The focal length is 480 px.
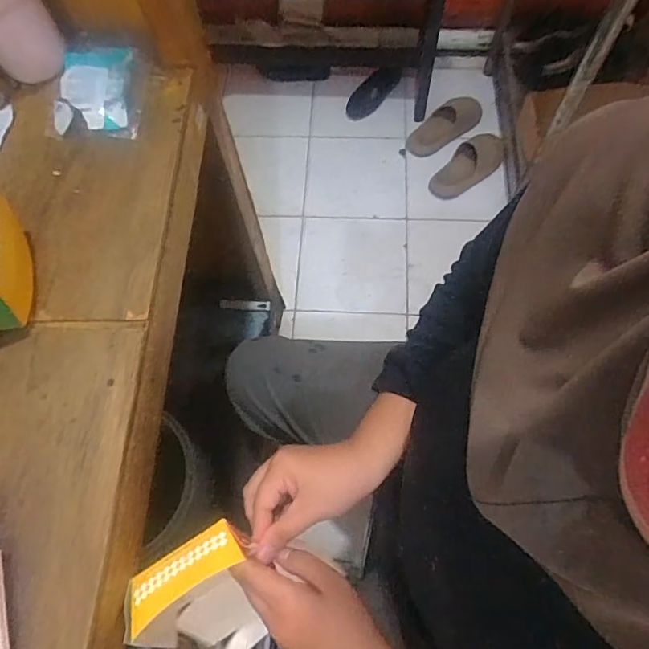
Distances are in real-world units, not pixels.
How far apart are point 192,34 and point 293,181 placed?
2.975ft

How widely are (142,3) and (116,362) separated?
36.1cm

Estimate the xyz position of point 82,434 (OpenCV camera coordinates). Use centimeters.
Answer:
(-20.0, 9.1, 39.8)

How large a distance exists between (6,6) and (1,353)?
13.17 inches

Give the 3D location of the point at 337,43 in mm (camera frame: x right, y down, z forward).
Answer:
(43, -916, 1570)

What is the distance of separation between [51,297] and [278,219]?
0.975 metres

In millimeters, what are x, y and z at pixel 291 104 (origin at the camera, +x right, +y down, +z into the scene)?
(-104, -706, 1540)

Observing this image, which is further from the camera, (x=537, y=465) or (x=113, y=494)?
(x=113, y=494)

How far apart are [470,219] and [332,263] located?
1.337 feet

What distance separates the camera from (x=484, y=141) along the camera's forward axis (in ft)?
4.776

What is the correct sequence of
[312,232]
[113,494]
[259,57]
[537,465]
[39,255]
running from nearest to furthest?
[537,465], [113,494], [39,255], [312,232], [259,57]

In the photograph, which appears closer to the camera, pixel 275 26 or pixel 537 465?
pixel 537 465

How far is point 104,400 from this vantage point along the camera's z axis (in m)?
0.408

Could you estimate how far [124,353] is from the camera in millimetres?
421

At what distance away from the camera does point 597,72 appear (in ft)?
2.878

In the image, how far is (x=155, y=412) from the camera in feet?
1.443

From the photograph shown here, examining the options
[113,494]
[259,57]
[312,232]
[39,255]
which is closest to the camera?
[113,494]

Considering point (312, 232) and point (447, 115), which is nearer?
point (312, 232)

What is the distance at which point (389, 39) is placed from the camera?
1.571 meters

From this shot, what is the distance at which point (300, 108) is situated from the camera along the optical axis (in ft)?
5.022

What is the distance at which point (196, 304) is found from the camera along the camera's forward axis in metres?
1.064

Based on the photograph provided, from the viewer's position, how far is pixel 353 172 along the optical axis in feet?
4.803

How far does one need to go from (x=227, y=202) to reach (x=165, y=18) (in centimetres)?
31.7
